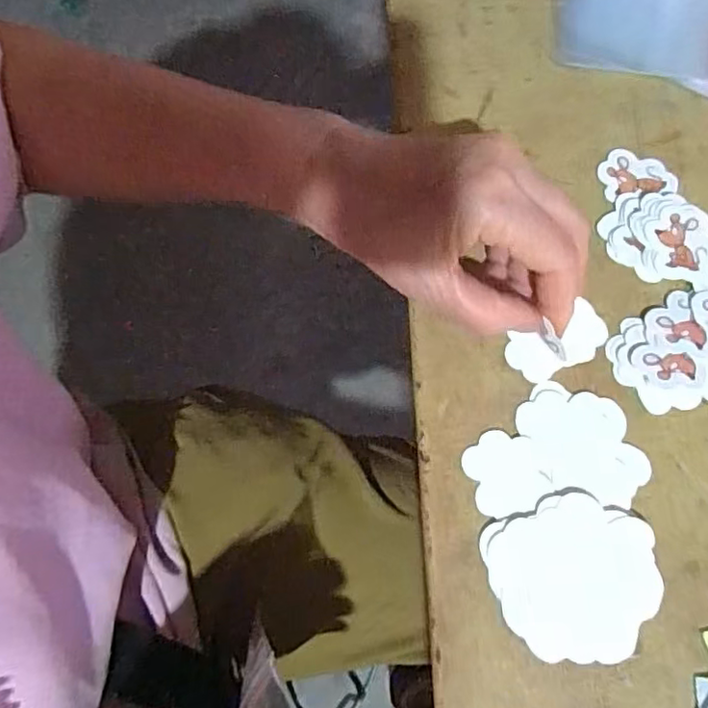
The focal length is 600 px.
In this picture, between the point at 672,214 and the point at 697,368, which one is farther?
the point at 672,214

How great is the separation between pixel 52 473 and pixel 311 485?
147mm

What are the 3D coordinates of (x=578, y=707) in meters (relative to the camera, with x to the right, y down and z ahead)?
(0.089, 0.138, 0.237)

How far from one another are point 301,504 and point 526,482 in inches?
6.82

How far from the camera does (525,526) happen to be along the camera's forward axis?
25.6cm

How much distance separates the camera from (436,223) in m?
0.236

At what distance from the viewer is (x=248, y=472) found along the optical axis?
0.406 metres

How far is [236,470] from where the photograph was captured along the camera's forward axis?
40.8 cm

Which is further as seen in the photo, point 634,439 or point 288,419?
point 288,419

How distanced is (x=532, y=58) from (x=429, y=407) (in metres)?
0.221

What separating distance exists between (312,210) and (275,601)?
25.0 centimetres

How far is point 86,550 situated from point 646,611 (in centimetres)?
25.4

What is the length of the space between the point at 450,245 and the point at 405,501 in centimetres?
20.4

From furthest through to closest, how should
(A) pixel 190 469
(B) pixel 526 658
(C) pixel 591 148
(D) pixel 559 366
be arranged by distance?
(A) pixel 190 469 → (C) pixel 591 148 → (D) pixel 559 366 → (B) pixel 526 658

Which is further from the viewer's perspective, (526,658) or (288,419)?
(288,419)

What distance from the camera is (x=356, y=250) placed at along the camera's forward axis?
260 millimetres

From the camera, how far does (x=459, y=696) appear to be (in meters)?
0.246

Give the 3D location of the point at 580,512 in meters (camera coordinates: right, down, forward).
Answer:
(0.098, 0.068, 0.253)

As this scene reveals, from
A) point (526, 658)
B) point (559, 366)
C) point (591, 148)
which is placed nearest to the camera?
point (526, 658)

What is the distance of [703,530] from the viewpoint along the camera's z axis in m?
0.246

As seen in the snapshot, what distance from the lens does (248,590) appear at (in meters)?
0.391

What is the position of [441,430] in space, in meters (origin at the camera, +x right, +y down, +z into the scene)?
(0.042, 0.035, 0.280)

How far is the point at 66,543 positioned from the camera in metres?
0.305
